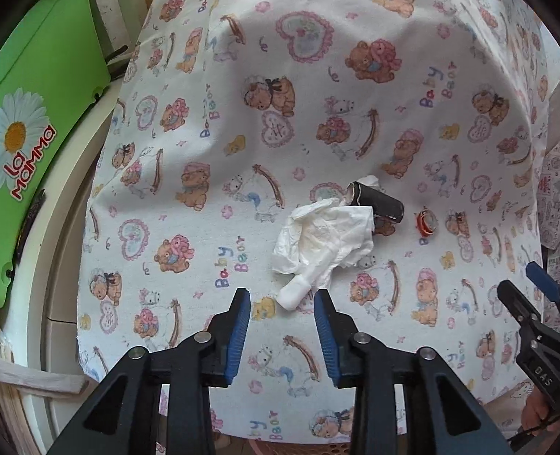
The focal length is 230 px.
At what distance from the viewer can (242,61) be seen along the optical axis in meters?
0.114

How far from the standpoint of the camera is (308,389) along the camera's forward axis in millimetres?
123

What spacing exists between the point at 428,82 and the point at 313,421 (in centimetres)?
23.7

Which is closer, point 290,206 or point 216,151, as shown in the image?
point 216,151

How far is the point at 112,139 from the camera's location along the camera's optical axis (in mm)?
180

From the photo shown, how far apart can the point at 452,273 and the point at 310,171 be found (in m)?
0.155

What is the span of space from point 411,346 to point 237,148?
20.0 centimetres

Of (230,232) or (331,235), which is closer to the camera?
(331,235)

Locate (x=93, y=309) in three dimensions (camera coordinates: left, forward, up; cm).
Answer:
(16.1, 13.5, -6.8)

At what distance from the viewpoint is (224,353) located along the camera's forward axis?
0.228 ft

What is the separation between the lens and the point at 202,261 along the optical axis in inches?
6.19

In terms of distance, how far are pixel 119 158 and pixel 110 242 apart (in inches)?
3.37

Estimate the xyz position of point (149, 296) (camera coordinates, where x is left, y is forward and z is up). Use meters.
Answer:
(0.100, 0.145, -0.051)

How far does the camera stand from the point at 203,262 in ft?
0.514

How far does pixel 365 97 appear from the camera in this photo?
0.118 metres

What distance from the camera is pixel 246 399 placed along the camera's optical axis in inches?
4.68

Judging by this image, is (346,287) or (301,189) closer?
(346,287)

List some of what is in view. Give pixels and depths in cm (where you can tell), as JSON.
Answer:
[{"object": "small orange-red curled scrap", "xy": [423, 225], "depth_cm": 15.9}, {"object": "crumpled white tissue", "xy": [325, 238], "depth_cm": 14.3}, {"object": "teddy-bear cloth", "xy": [194, 146], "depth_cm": 14.4}, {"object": "pink perforated basket", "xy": [300, 450]}, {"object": "dark cardboard roll", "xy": [377, 203], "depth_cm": 13.9}, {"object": "daisy label", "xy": [32, 121]}]
